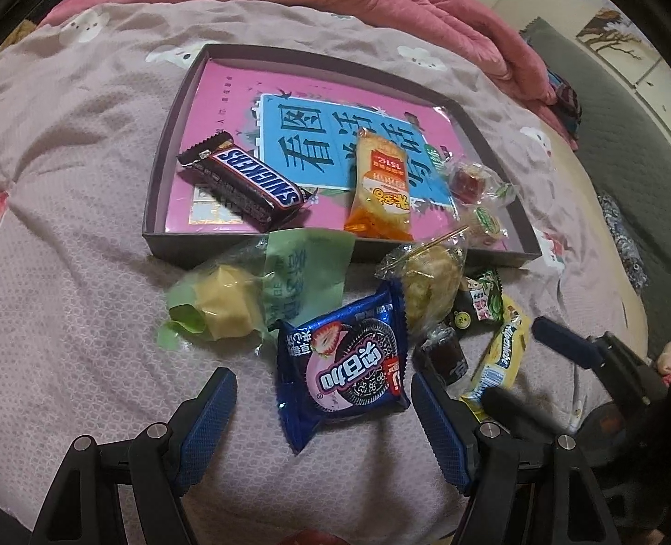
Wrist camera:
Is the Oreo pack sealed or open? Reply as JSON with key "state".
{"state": "sealed"}
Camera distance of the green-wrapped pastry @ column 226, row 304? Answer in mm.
111
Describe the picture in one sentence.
Gripper fingers reach over a bed where assorted wrapped snacks, including a Snickers and an Oreo pack, lie in and around a dark-rimmed pink tray.
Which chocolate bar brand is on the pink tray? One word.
Snickers
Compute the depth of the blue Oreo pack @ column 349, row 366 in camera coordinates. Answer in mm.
123
